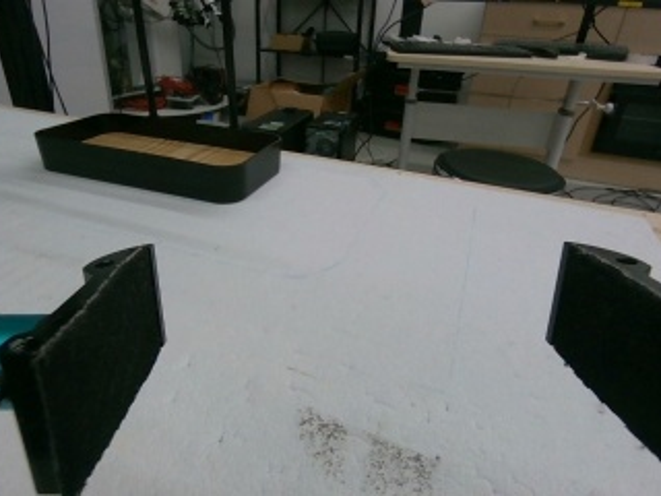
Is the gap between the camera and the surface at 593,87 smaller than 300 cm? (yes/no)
Yes.
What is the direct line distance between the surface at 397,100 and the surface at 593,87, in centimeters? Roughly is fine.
102 cm.
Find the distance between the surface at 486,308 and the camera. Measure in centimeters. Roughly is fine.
24 cm.
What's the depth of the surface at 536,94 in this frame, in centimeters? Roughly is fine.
220 cm.
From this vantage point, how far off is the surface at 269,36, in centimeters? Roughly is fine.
303 cm.
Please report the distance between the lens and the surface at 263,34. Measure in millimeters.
2985 mm.
